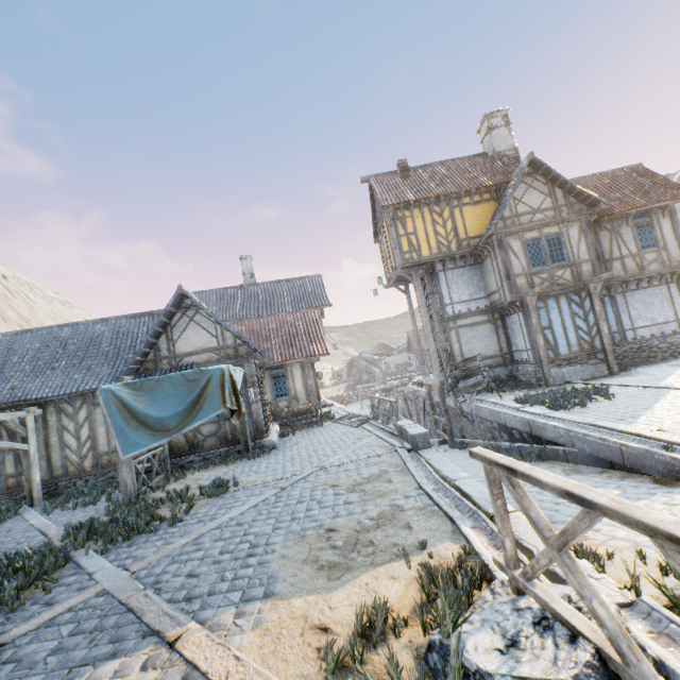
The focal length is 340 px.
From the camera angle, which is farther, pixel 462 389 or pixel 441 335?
pixel 441 335

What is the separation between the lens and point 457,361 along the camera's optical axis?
629 inches

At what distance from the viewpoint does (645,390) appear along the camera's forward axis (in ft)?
34.0

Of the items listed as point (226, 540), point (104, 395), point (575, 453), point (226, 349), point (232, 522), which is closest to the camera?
point (226, 540)

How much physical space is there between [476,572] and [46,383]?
14.7 metres

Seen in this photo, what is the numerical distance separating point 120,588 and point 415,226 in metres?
16.9

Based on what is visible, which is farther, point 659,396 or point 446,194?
point 446,194

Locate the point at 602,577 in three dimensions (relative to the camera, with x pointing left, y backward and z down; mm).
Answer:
(-2304, -2979, 2080)

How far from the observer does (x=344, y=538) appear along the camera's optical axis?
16.0 ft

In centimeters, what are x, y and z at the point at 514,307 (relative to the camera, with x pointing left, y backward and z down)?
(-794, -1545, -147)

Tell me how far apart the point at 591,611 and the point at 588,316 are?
1596 centimetres

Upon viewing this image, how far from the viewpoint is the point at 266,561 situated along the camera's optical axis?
465 centimetres

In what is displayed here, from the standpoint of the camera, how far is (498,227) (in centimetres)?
1534

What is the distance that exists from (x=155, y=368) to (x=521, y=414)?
41.2 ft

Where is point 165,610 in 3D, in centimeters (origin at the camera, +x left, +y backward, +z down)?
(201, -392, 312)

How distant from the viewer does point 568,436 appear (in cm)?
774

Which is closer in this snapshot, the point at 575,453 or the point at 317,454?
the point at 575,453

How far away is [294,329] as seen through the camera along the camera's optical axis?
63.9ft

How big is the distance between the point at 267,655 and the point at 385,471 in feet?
15.7

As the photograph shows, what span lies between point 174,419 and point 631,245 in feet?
66.3

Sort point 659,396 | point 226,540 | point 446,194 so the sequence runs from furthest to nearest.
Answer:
point 446,194 > point 659,396 > point 226,540

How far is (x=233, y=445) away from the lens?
488 inches

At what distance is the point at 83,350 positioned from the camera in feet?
44.1
